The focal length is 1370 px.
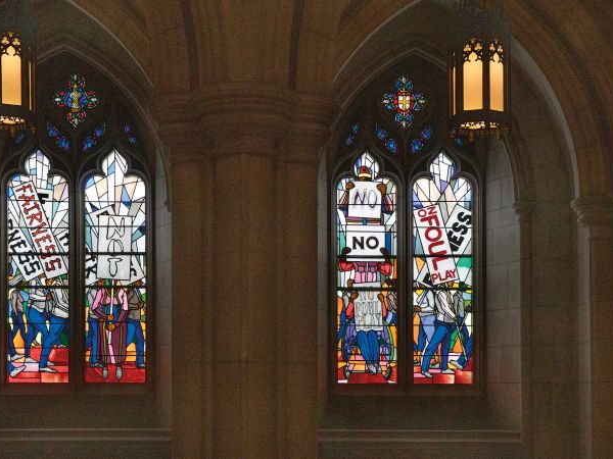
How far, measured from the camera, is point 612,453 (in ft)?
46.5

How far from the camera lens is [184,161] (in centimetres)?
1095

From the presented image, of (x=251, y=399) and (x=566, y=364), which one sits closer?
(x=251, y=399)

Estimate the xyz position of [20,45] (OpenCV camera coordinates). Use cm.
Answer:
(-223, -144, 1067)

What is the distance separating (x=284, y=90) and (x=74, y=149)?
291 inches

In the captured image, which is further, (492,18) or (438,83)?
(438,83)

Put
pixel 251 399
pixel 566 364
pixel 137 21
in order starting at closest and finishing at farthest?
pixel 251 399, pixel 137 21, pixel 566 364

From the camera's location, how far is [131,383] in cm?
1704

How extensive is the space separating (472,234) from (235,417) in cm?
770

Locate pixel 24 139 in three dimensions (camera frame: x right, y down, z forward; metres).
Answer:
(-3.60, -1.15, 17.39)

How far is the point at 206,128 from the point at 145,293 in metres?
6.95

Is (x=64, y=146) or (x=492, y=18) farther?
(x=64, y=146)

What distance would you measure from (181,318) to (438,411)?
684 centimetres

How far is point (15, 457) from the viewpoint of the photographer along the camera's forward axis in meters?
15.8

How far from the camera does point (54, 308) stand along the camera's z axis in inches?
675

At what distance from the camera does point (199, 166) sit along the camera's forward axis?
1091cm

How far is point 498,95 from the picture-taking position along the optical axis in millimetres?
10822

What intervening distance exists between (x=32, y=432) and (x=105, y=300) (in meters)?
2.10

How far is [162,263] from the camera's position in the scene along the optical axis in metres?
17.1

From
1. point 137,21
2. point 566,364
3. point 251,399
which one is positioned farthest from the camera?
point 566,364

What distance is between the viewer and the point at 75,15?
16.5 metres

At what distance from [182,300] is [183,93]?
1661 mm

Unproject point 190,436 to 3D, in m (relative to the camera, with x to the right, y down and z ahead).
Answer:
(-0.90, 1.61, 10.65)
